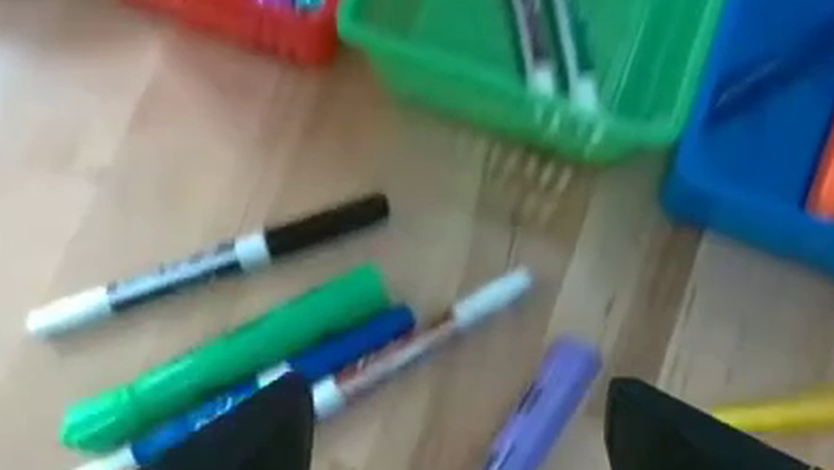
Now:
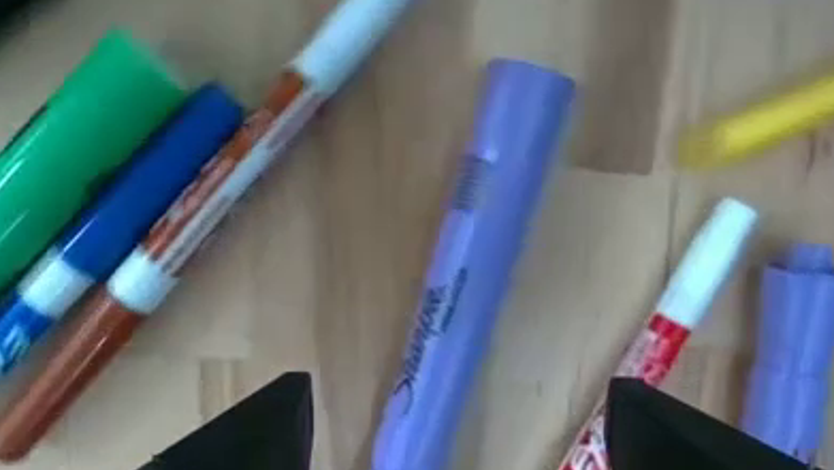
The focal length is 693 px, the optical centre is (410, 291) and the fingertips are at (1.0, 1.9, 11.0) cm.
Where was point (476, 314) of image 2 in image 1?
out of view
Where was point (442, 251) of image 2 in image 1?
[504, 432]
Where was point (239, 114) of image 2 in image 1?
[412, 323]
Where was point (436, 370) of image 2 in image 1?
out of view
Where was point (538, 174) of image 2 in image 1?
[570, 406]
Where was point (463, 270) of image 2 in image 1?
[513, 446]
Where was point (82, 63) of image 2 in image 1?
[346, 273]
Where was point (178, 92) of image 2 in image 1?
[388, 302]
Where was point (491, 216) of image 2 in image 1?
[538, 421]
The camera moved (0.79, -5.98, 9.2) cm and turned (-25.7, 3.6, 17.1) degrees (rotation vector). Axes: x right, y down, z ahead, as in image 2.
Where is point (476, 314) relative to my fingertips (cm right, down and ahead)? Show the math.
In image 1: out of view, so can't triangulate
Depth by eye: about 14.8 cm
Right of the camera = (x - centre x) * depth / focal length = (476 - 410) * 14.8 / 693 = 1.4 cm
Down from the camera = (y - centre y) * depth / focal length = (314 - 291) * 14.8 / 693 = 0.5 cm
Offset = (right, down, depth) - fingertips = (1.4, 0.5, 14.8) - (1.0, 1.9, 11.0) = (0.4, -1.4, 3.8) cm
Between the fingers? no
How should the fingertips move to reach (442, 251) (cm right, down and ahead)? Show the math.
In image 1: (504, 432)
Lens distortion: small
Corrected for the turn = (504, 432) rotated by (25.7, -3.6, -17.1) degrees = (452, 92)
Disparity in y = 92 - 251 = -159 px
Pixels from centre = 92 - 291 = -199 px
Depth = (focal length * move down - pixels from centre * move ahead) / disparity = (693 * (-5.98) - (-199) * 9.2) / (-159) = (-4144.14 - (-1830.8)) / (-159) = -2313.34 / (-159) = 14.5 cm
Right of the camera = (x - centre x) * depth / focal length = (442 - 410) * 14.5 / 693 = 0.7 cm
Down from the camera = (y - centre y) * depth / focal length = (251 - 291) * 14.5 / 693 = -0.8 cm
Offset = (right, down, depth) - fingertips = (0.7, -0.8, 14.5) - (1.0, 1.9, 11.0) = (-0.3, -2.7, 3.5) cm
Between the fingers? no
